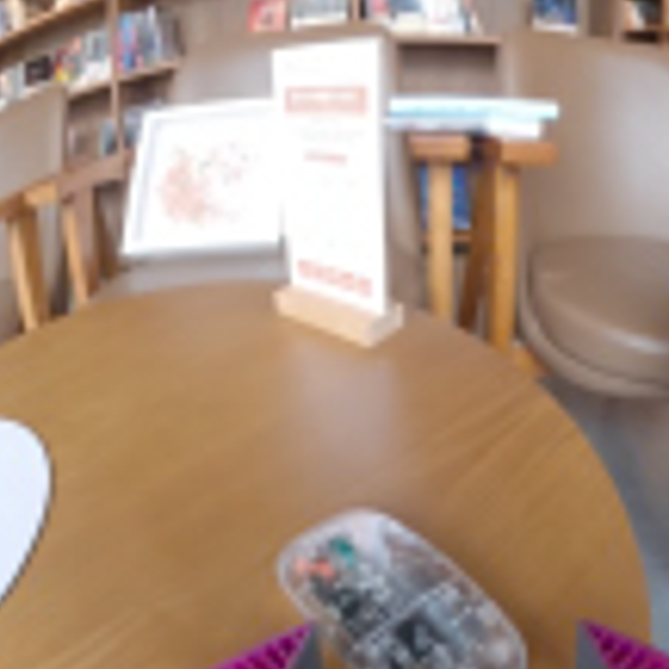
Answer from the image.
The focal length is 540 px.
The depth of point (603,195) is 35.9 in.
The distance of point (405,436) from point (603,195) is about 32.5 in.
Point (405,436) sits 12.1 in from the camera.
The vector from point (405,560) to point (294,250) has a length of 11.5 in.
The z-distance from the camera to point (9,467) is 12.5 in.
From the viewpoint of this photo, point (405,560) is 8.4 in away.
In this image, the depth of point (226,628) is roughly 8.1 in.
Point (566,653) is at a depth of 6.9 in.
